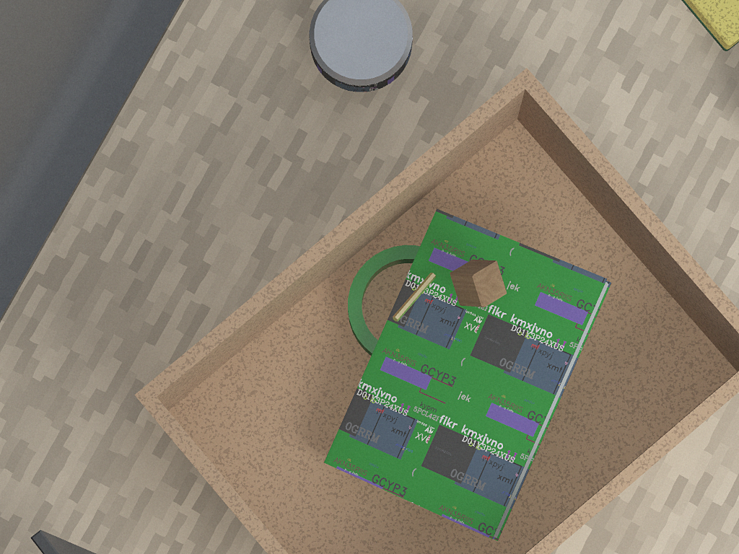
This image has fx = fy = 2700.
1. I want to know how far the book seen at (468, 378) is from the can seen at (361, 42).
around 0.29 meters
2. Depth reading at the cube seen at (478, 283)?
around 2.11 meters
3. the depth at the can seen at (361, 42)?
around 2.21 meters
4. How far is the cube seen at (478, 283) to the surface at (396, 260)?
around 0.11 meters
5. Need depth of the book seen at (468, 378) from the camera.
around 2.14 meters
